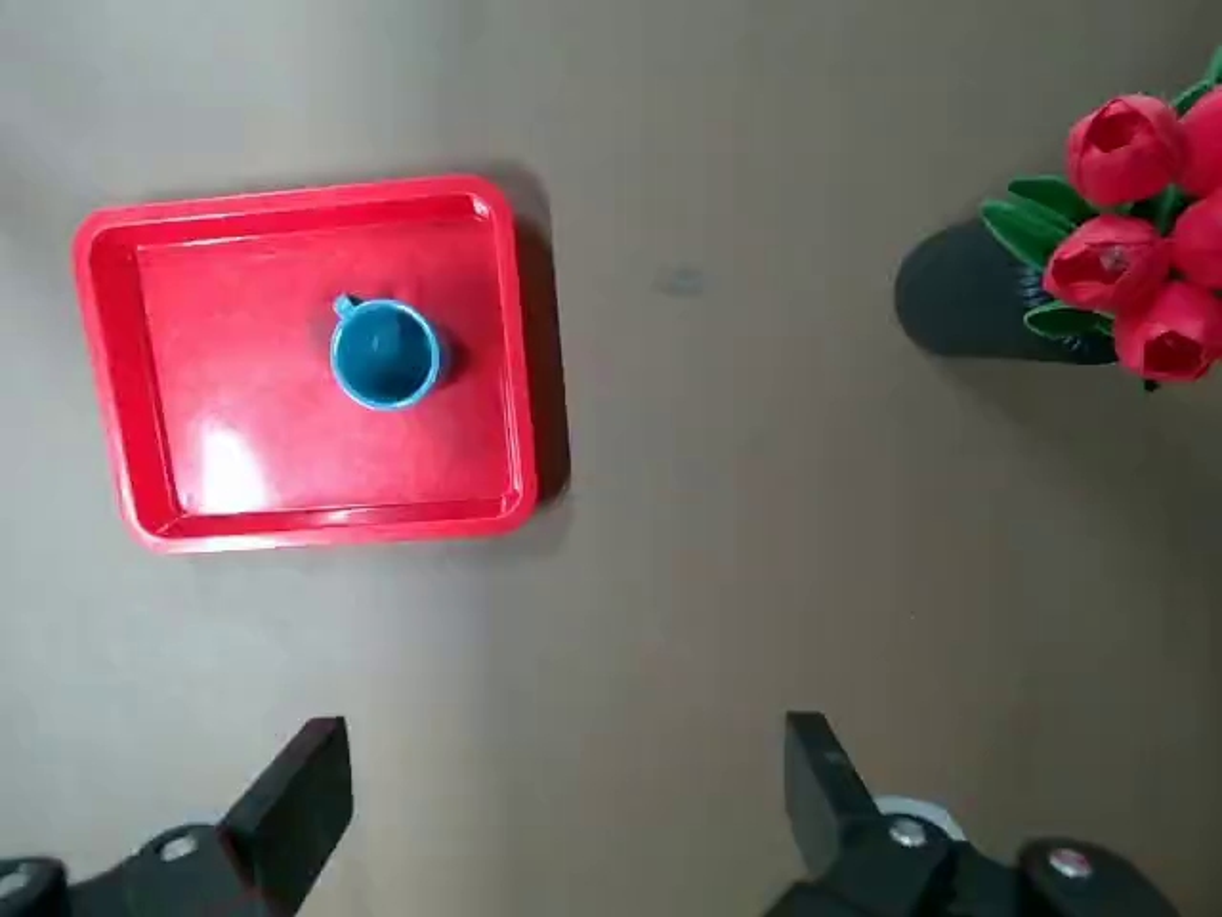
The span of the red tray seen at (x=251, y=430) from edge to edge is 356 mm.
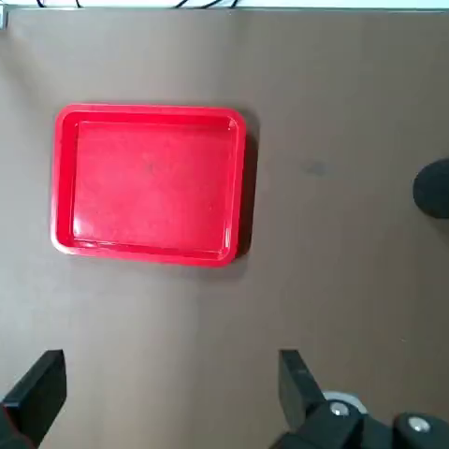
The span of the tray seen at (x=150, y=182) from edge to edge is 356 mm.
